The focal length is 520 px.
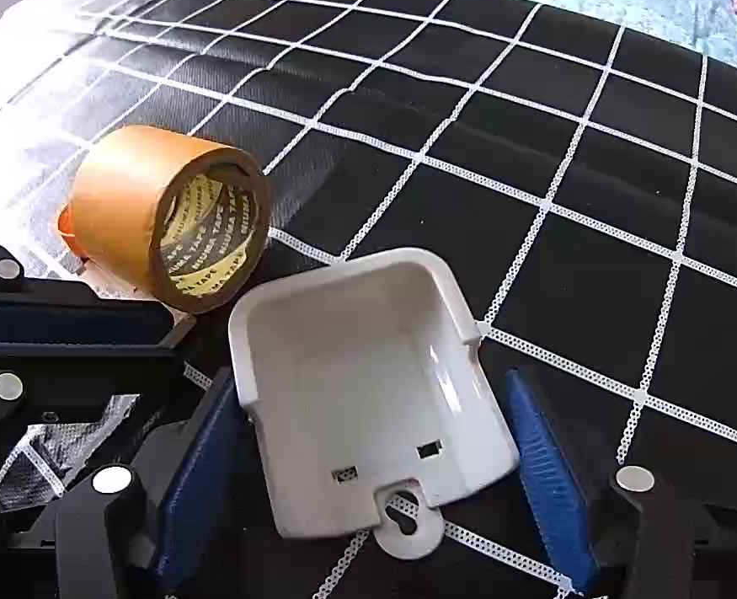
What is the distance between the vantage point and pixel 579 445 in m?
0.08

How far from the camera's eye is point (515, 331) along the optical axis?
0.448 feet

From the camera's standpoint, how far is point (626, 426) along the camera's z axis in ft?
0.39

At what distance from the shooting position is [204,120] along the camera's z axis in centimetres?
20.4

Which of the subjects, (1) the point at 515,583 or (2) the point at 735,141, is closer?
(1) the point at 515,583

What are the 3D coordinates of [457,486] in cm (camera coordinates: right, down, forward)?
(2.0, 4.3, 11.2)

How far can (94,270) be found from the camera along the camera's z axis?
15.7cm

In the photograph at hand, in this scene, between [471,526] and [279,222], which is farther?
[279,222]

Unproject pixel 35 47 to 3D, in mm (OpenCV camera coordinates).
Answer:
(-247, -177, 288)

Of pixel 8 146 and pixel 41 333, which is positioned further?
pixel 8 146

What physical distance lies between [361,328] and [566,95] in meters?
0.14

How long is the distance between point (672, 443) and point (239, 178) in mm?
135

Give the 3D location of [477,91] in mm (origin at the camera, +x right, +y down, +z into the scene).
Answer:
(45, -85, 198)

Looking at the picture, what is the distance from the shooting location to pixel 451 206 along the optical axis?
16.4 cm

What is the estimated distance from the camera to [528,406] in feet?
0.32

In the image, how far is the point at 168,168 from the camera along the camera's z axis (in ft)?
0.38

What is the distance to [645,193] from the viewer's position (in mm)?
160

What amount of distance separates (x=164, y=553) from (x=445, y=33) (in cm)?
24.3

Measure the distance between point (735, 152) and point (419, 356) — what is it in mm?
162

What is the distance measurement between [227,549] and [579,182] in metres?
0.16

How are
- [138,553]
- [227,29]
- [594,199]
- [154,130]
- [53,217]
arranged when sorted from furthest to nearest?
[227,29] → [53,217] → [594,199] → [154,130] → [138,553]

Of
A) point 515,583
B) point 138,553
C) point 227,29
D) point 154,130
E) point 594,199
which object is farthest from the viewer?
point 227,29

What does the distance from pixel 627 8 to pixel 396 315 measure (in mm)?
1051
